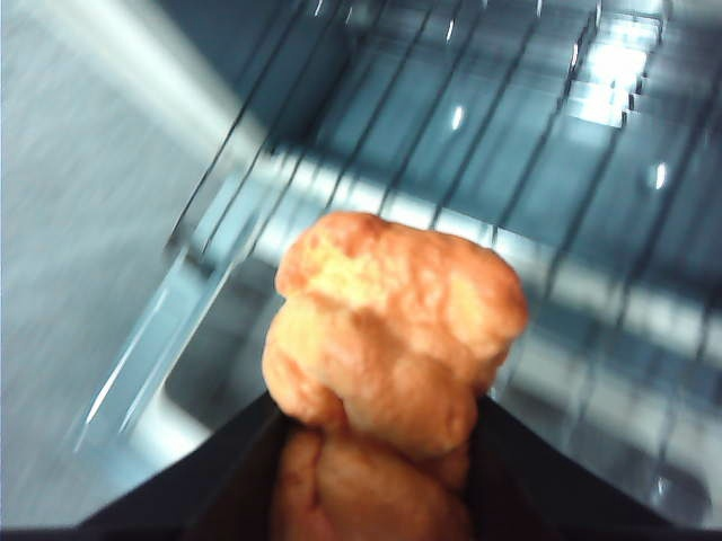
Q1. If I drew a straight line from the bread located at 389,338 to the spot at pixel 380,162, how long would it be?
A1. about 19.3 cm

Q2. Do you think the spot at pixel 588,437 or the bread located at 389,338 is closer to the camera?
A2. the bread located at 389,338

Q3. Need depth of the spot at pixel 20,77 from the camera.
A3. about 45.0 cm

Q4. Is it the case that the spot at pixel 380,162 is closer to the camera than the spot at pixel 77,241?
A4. yes

